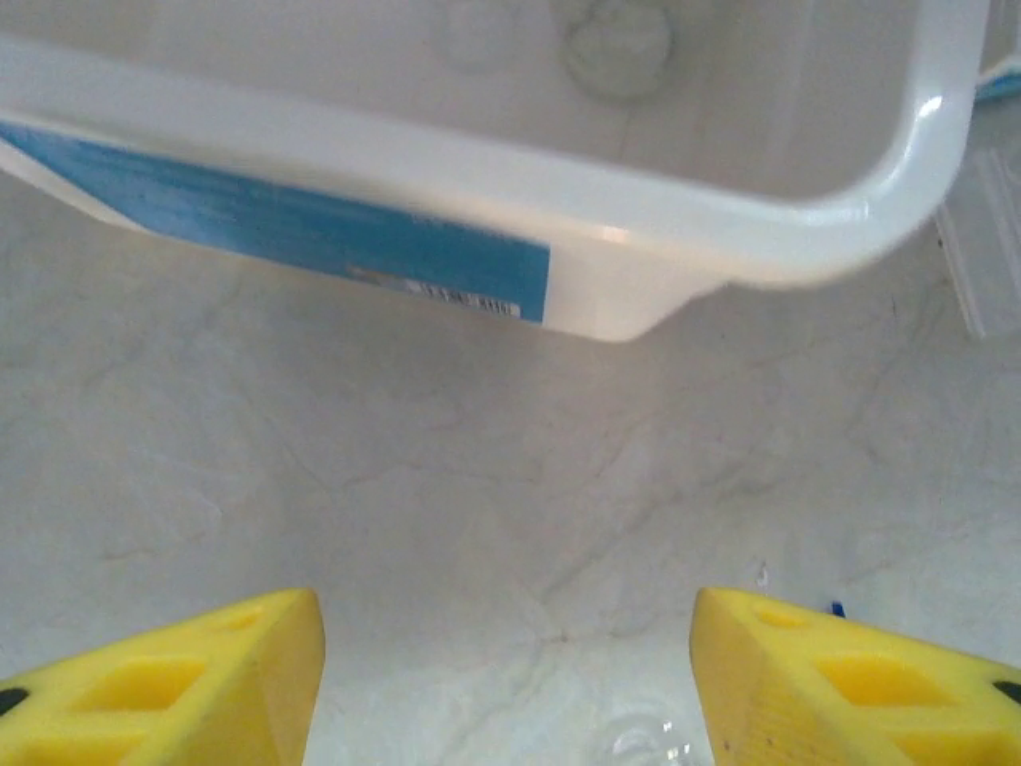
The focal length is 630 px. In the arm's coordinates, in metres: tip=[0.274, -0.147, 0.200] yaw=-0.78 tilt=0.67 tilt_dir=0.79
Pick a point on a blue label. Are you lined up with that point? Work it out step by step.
Blue label: at (273, 216)
Going straight down, the gripper lands at: (502, 558)
Gap right in the image ≈ -0.079 m
Gap up in the image ≈ 0.118 m
Image right, in the arm's axes = (cos(yaw), sin(yaw)) = (cos(-0.78), sin(-0.78)) = (0.711, -0.703)
Image up, in the arm's axes = (-sin(yaw), cos(yaw)) = (0.703, 0.711)
Move = gap right × image right + gap up × image up = -0.079 × (0.711, -0.703) + 0.118 × (0.703, 0.711) = (0.027, 0.139) m
Target = tip + move = (0.274, -0.147) + (0.027, 0.139) = (0.301, -0.008) m
Distance to move = √(0.027² + 0.139²) = 0.142 m
Lined up (within 0.02 m)? 0.142 ≥ 0.02, so no
